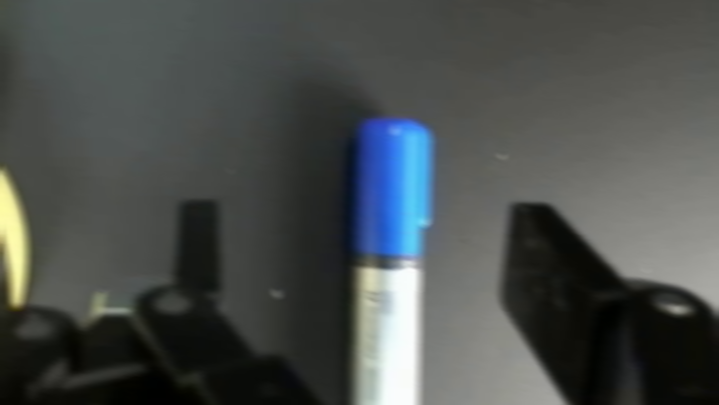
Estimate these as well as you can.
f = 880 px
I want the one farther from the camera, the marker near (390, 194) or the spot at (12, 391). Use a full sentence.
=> Ranking the marker near (390, 194) and the spot at (12, 391) by depth, the farther comes out as the marker near (390, 194).
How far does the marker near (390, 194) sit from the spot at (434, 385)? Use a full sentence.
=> The distance of the spot at (434, 385) from the marker near (390, 194) is about 0.059 meters.
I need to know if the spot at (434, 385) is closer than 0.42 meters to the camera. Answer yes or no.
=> Yes
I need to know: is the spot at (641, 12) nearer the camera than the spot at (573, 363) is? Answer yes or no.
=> No
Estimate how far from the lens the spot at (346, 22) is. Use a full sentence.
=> The camera sees the spot at (346, 22) at a depth of 0.246 meters.
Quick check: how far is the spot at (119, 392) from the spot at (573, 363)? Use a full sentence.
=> The distance from the spot at (119, 392) to the spot at (573, 363) is 0.073 meters.
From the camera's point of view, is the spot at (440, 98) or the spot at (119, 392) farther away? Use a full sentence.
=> For the spot at (119, 392) versus the spot at (440, 98), the deeper object is the spot at (440, 98).
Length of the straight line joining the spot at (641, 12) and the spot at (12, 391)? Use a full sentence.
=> The distance separating the spot at (641, 12) and the spot at (12, 391) is roughly 0.221 meters.
